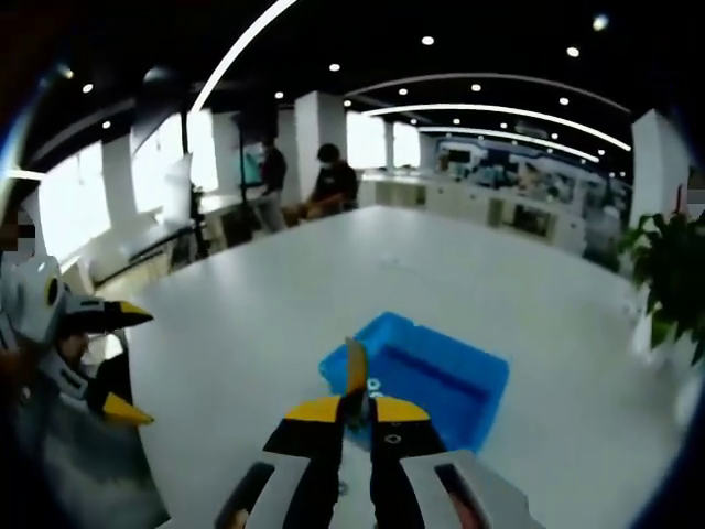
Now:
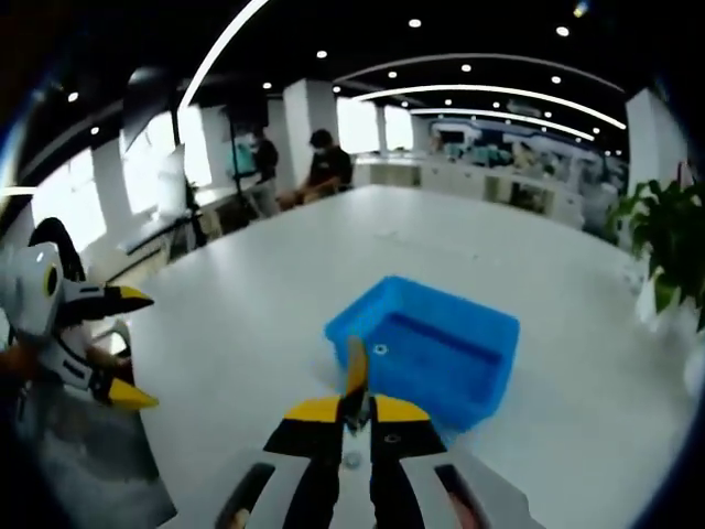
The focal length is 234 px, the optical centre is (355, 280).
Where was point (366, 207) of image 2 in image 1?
[368, 230]
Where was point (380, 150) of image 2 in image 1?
[387, 166]
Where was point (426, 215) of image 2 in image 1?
[428, 241]
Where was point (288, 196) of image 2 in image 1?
[292, 209]
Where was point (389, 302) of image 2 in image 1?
[384, 337]
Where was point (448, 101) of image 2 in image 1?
[457, 121]
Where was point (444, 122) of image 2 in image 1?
[451, 141]
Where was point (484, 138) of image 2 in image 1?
[490, 158]
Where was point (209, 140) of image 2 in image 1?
[219, 146]
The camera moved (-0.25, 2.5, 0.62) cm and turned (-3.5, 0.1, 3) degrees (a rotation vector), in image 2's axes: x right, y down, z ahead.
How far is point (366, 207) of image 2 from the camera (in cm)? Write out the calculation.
Same point in image 1: (368, 230)
Lens distortion: small
Corrected for the turn = (368, 230) rotated by (3.5, -0.1, -3) degrees = (365, 214)
Shift in y = 214 - 207 = 7 px, too small to triangulate
Depth by eye ≈ 76.0 cm
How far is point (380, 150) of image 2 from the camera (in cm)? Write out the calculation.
Same point in image 1: (387, 166)
Lens distortion: too large to triangulate
Depth by eye ≈ 488.0 cm
